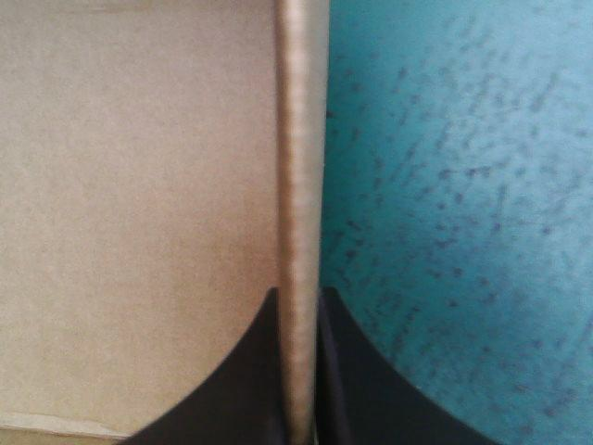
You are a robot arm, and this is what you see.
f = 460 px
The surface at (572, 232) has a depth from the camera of 157 mm.
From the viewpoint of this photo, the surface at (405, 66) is 178 mm away.
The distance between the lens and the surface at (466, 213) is 169 mm.
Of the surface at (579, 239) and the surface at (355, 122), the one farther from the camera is the surface at (355, 122).
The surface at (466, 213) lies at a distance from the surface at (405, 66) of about 61 mm.
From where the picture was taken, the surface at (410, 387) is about 75 mm away.
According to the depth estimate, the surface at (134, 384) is 186 mm from the camera.
